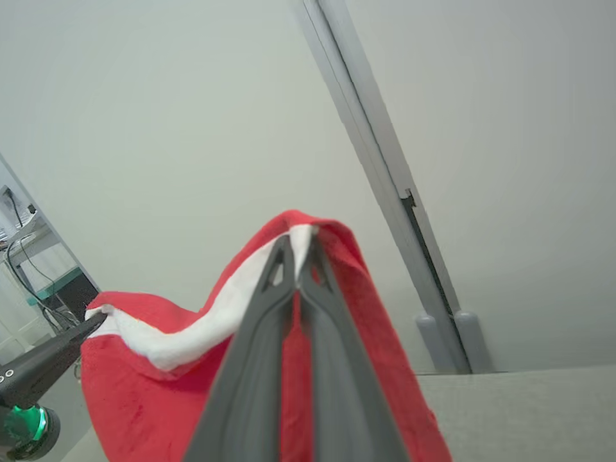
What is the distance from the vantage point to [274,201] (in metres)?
0.615

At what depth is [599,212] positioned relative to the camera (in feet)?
1.415

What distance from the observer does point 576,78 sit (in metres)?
0.372

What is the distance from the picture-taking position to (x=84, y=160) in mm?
758

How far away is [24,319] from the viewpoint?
2.474m

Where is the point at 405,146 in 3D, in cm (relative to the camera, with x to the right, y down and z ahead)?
(15.0, -13.0, 48.3)

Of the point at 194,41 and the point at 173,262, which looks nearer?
the point at 194,41

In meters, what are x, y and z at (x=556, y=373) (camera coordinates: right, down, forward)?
(0.250, 0.144, 0.311)

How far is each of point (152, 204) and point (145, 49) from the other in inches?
13.23

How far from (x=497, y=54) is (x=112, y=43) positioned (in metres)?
0.660

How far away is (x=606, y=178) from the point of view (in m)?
0.410

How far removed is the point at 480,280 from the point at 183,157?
0.616 meters

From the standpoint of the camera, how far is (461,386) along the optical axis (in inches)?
13.46

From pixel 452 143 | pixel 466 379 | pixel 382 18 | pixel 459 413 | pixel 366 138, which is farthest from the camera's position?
pixel 366 138

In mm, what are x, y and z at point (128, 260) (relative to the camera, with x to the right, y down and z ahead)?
(-517, 83, 887)

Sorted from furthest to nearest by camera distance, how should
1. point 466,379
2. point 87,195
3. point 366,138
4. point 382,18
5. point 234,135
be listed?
1. point 87,195
2. point 234,135
3. point 366,138
4. point 382,18
5. point 466,379

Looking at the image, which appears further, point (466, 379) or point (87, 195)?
point (87, 195)

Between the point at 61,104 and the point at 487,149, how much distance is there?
0.890m

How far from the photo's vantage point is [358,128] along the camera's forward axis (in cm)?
49.5

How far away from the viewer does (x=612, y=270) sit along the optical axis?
0.459 m

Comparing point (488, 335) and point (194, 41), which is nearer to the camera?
point (194, 41)

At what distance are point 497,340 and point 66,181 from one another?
3.589 feet

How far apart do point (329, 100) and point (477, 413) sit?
0.445 meters
